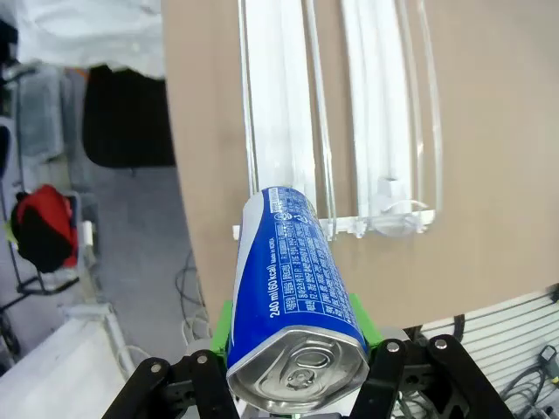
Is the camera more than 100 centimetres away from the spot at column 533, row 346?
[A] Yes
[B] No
[B]
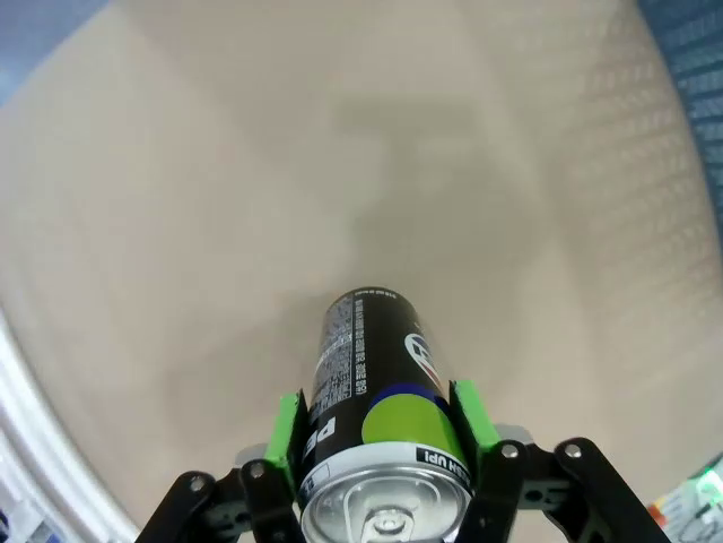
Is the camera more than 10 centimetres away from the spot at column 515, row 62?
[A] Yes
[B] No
[A]
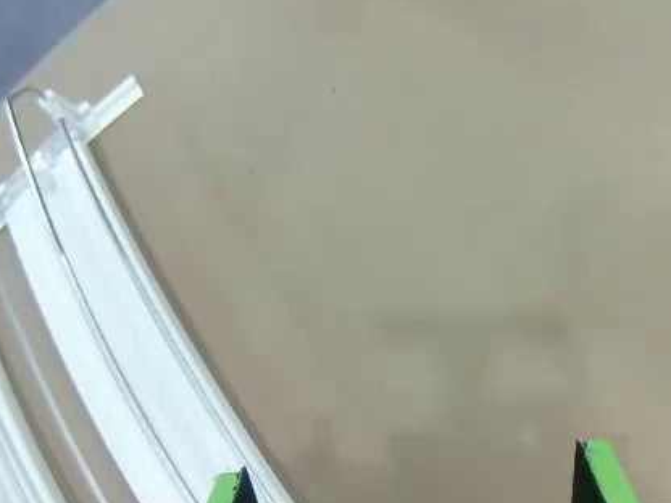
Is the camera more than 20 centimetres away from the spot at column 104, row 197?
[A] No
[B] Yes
[B]
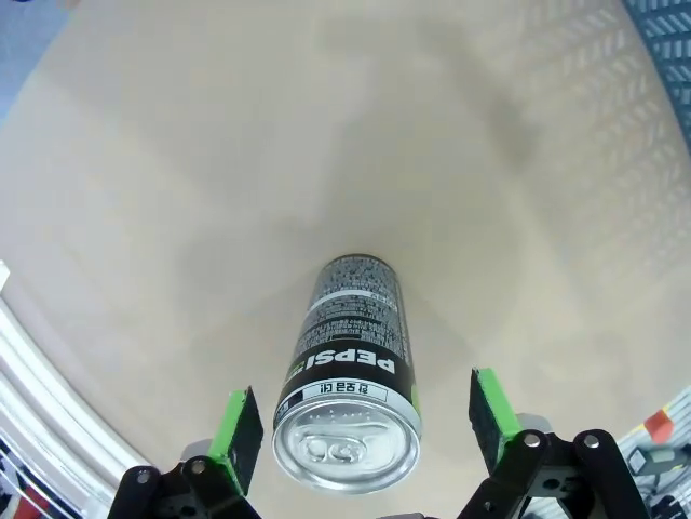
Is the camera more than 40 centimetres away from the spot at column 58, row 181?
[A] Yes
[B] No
[B]
